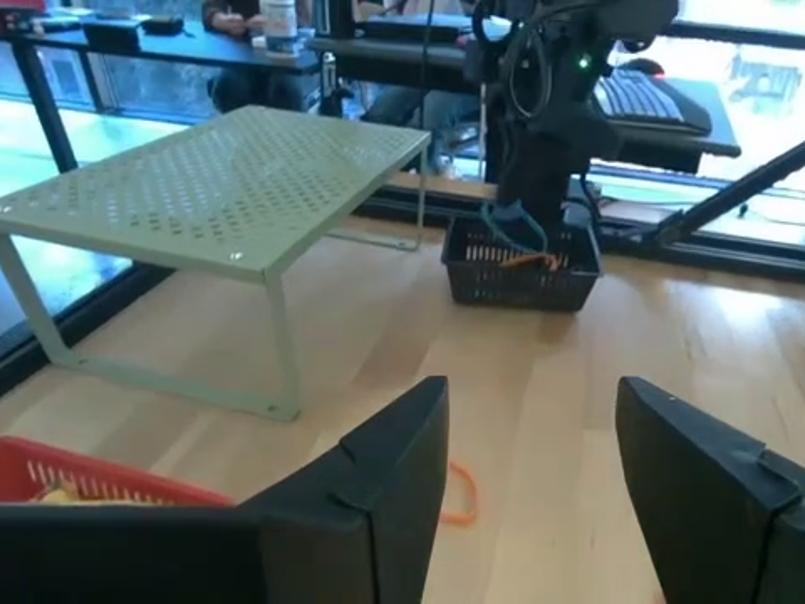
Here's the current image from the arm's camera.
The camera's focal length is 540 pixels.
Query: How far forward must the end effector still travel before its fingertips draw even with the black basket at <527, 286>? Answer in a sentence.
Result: The forward offset of the black basket at <527, 286> from the gripper's fingertips along the gripper's pointing direction is 40.7 cm.
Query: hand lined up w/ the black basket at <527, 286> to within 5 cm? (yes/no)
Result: No.
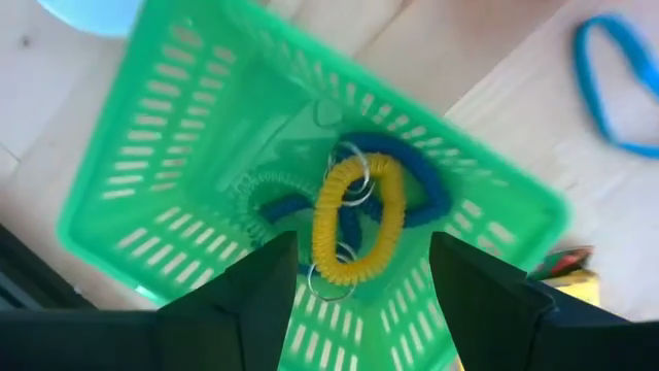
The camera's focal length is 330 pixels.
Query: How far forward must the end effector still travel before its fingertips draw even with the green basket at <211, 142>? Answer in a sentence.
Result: The forward offset of the green basket at <211, 142> from the gripper's fingertips along the gripper's pointing direction is 6.8 cm.
